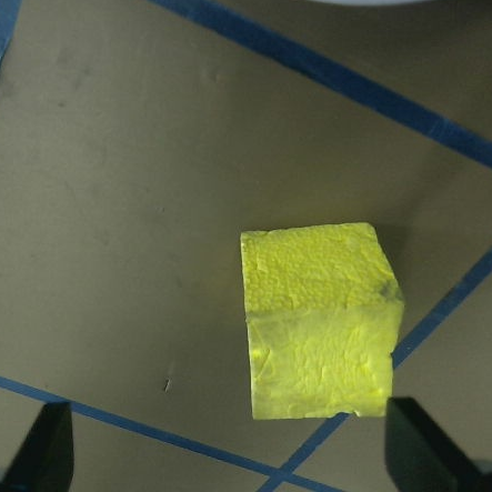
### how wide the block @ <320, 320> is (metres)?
Probably around 0.054 metres.

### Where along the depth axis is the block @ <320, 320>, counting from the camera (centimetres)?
Depth: 18.1 centimetres.

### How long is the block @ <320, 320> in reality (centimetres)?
Roughly 7.7 centimetres.

